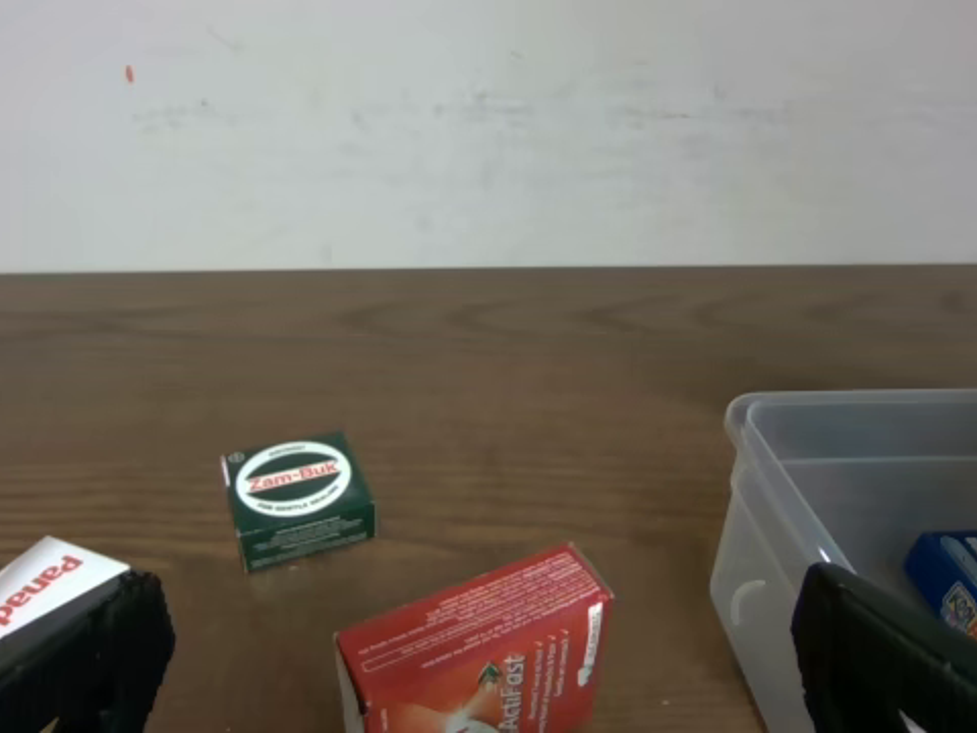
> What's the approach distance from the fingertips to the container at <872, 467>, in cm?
17.1 cm
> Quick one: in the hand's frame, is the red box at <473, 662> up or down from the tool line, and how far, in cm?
9.2 cm down
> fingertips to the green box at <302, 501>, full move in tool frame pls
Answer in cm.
7.8 cm to the left, then 12.3 cm down, then 18.3 cm forward
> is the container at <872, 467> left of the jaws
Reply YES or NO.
NO
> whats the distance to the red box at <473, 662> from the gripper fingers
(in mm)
113 mm
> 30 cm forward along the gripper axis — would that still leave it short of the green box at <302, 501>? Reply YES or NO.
NO
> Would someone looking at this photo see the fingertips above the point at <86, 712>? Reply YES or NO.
YES
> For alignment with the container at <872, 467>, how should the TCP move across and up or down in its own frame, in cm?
17.9 cm to the right, then 9.5 cm down
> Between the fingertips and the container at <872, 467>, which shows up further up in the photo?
the container at <872, 467>
